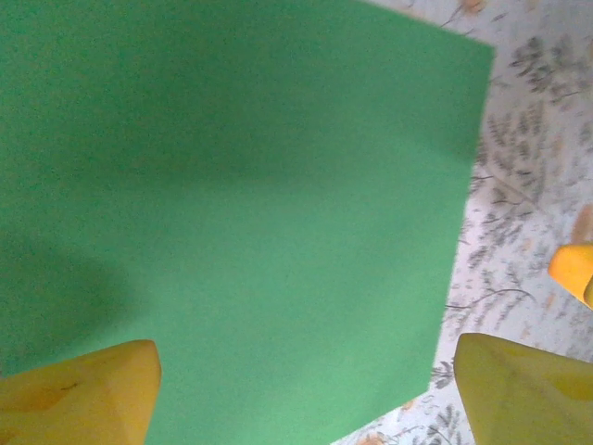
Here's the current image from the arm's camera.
Input: What's the camera's distance to the green sheet located at (241, 204)?
Output: 11.7 centimetres
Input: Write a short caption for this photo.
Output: Green sheet on a botanical-patterned surface
Input: Tell me the distance from the viewpoint to the point at (284, 46).
Output: 11.1 centimetres
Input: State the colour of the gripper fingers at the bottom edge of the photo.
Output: The gripper fingers are yellow.
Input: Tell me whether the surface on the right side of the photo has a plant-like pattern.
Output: Yes, it does.
Input: Report the depth value at the point at (60, 344).
Output: 9.7 centimetres
